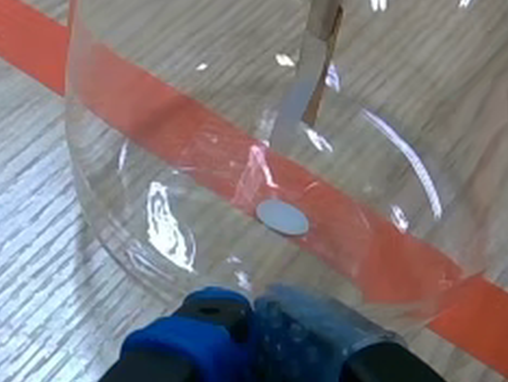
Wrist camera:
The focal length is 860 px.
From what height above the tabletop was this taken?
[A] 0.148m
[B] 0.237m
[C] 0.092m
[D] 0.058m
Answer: [A]
